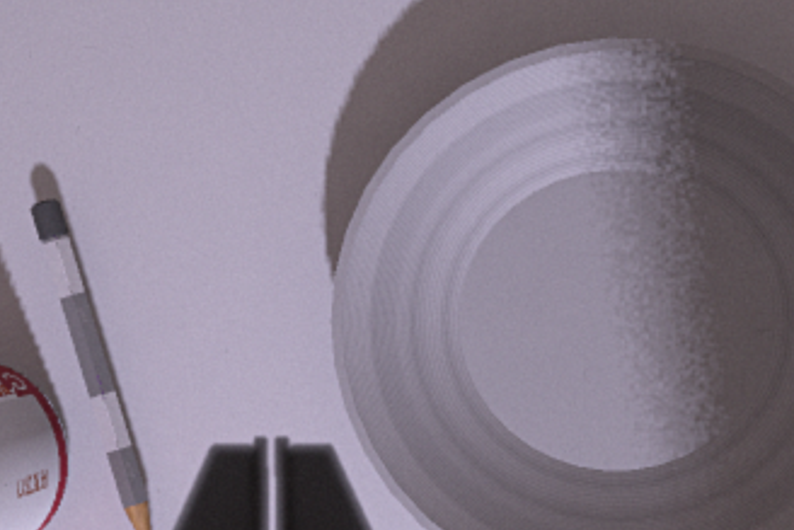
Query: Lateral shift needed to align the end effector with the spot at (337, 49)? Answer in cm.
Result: right by 2.1cm
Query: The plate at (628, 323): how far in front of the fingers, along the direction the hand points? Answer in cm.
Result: 21.4cm
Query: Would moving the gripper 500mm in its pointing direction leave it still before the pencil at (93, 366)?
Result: no
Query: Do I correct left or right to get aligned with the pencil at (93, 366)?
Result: left
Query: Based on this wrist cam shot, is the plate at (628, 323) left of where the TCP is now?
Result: no
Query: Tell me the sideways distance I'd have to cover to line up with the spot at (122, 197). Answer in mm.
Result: left by 47mm
